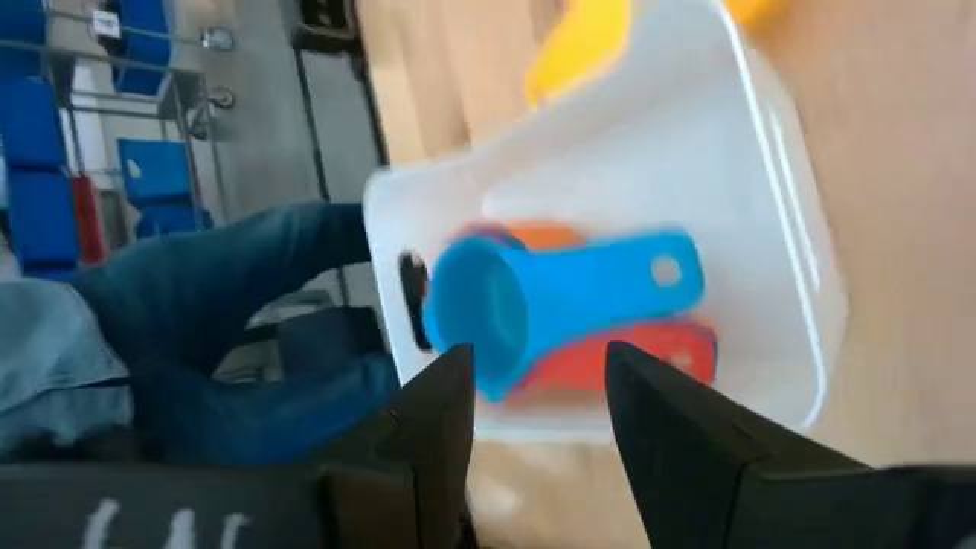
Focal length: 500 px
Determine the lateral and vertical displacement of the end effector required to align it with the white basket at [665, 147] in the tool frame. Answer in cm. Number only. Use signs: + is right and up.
[6.5, 3.4]
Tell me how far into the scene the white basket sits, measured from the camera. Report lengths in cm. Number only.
21.3
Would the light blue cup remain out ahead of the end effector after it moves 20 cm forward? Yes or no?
No.
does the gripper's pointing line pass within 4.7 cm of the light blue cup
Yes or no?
Yes.
